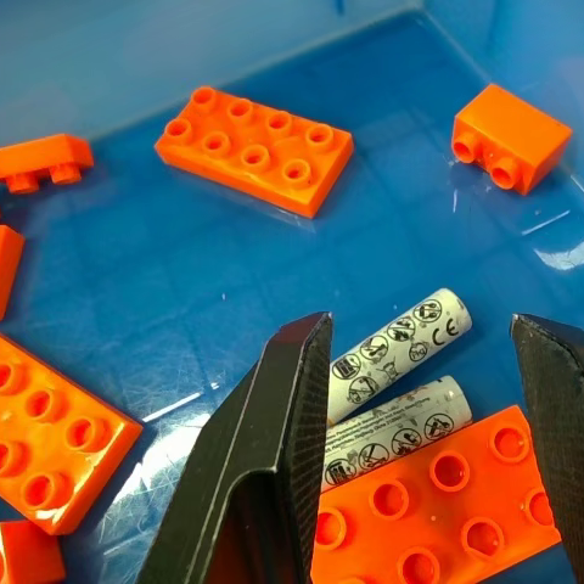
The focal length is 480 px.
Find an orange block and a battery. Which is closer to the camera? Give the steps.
Orange block: pixel (274, 155), depth ≈ 16.6 cm
Battery: pixel (387, 432), depth ≈ 12.2 cm
Compare the depths: 12.2 < 16.6
Closer: battery
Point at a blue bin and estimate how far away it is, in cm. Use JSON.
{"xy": [157, 280], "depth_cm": 16.1}
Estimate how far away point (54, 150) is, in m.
0.166
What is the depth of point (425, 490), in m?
0.115
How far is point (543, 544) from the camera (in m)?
0.107
